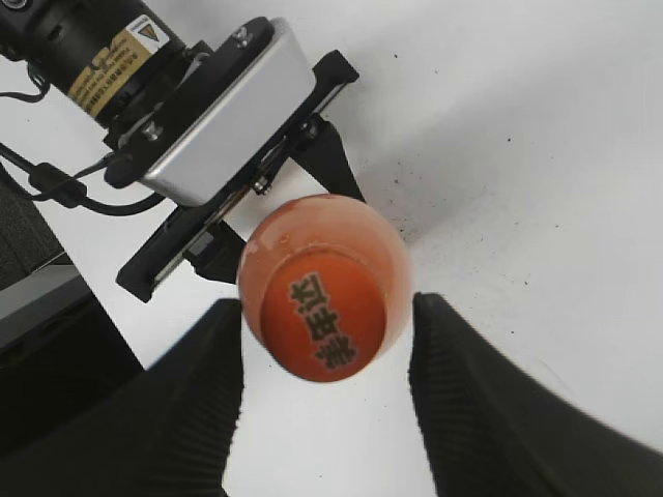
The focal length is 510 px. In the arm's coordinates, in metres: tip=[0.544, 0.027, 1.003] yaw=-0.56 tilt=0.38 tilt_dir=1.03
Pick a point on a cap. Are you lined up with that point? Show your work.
Cap: at (323, 320)
Going straight down, the gripper lands at: (328, 336)
Gap right in the image ≈ -0.001 m
Gap up in the image ≈ 0.005 m
Image right, in the arm's axes = (cos(yaw), sin(yaw)) = (cos(-0.56), sin(-0.56)) = (0.847, -0.531)
Image up, in the arm's axes = (-sin(yaw), cos(yaw)) = (0.531, 0.847)
Move = gap right · image right + gap up · image up = -0.001 · (0.847, -0.531) + 0.005 · (0.531, 0.847) = (0.002, 0.005) m
Target = tip + move = (0.544, 0.027) + (0.002, 0.005) = (0.546, 0.032) m
Length of the move = √(0.002² + 0.005²) = 0.005 m
Lined up (within 0.02 m)? 0.005 < 0.02, so yes
